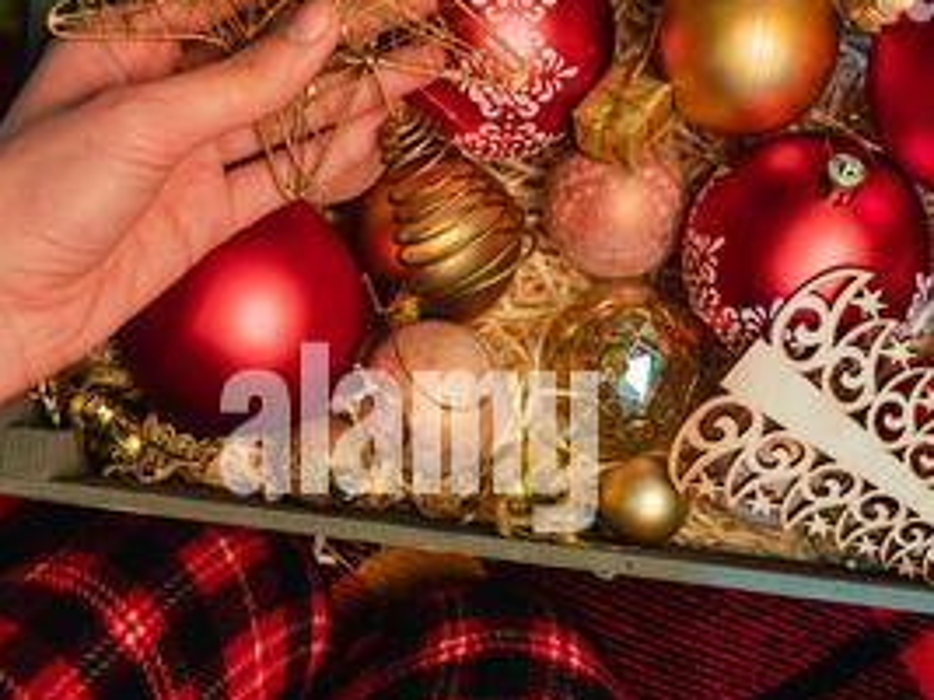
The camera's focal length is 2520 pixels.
What gripper opening do I need for the pink glitter ornament at (613,215) (centimetres)?
4 centimetres.
What gripper opening do I need for the shiny gold bauble at (439,225) (centimetres)?
5 centimetres.
wondering how long the red christmas ornament at (250,316) is
(in centimetres)
8 centimetres.
what is distance between the red christmas ornament at (250,316) and the matte red bauble at (515,33)
(in centimetres)
13 centimetres.
